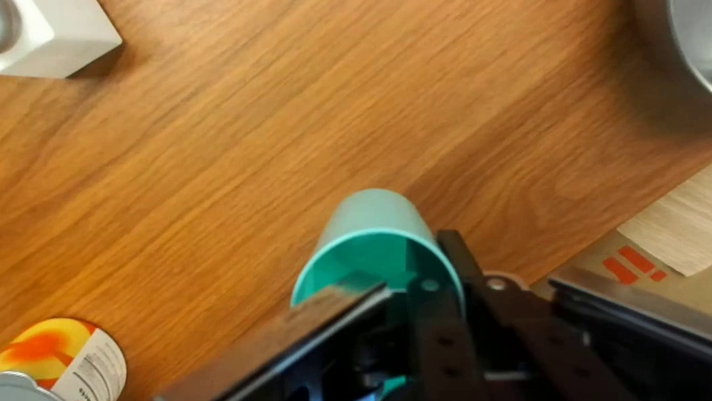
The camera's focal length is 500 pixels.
Between the bench at (189, 172) and the surface at (487, 289), the lens is nearest to the surface at (487, 289).
Between the surface at (211, 251) and the surface at (611, 305), the lens is nearest to the surface at (611, 305).
The scene depth at the surface at (342, 189) is 25.7 cm.
Measured from the camera, the surface at (639, 155) is 26.2 cm away.
Measured from the camera, the surface at (507, 107) is 25.0 cm away.
Going straight from the surface at (611, 305) to the surface at (211, 251) covers 20.0 cm.
